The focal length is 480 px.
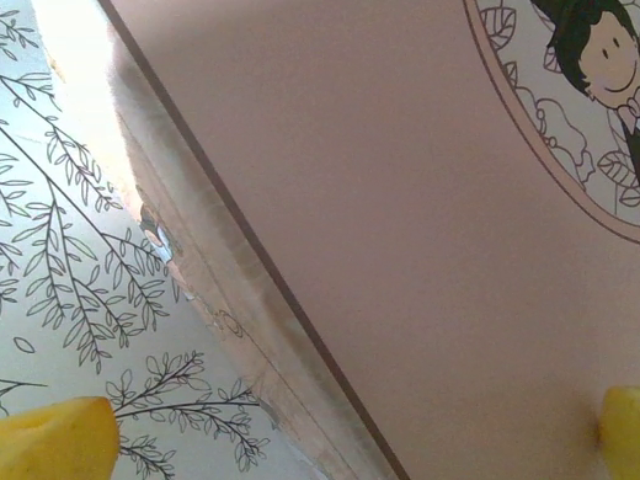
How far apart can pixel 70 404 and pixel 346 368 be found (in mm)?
54

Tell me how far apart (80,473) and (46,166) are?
0.281ft

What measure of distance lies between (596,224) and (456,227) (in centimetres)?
3.9

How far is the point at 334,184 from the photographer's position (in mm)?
77

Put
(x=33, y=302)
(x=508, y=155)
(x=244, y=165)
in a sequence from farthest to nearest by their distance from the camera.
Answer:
1. (x=33, y=302)
2. (x=508, y=155)
3. (x=244, y=165)

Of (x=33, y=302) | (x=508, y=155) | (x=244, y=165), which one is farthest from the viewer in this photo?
(x=33, y=302)

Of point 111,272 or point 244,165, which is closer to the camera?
point 244,165

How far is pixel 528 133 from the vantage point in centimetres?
9.7

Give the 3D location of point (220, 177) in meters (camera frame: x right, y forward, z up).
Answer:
(-0.014, 0.068, 0.009)

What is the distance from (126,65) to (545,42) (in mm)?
88

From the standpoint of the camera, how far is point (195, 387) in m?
0.143

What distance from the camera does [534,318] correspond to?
92 mm

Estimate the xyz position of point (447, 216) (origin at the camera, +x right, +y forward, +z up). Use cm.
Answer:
(2.3, 8.6, 0.4)

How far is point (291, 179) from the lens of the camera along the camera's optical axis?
73 millimetres

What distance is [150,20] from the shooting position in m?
0.067

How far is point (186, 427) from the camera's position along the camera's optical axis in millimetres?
140

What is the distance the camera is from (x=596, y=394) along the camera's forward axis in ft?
0.318

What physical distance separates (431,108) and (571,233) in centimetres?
4.1

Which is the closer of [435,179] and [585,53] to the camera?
[435,179]

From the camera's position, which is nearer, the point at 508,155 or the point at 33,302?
the point at 508,155

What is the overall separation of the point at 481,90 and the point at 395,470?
2.84 inches

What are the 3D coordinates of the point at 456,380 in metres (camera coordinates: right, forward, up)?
(0.024, 0.083, -0.025)

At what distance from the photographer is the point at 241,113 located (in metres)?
0.070
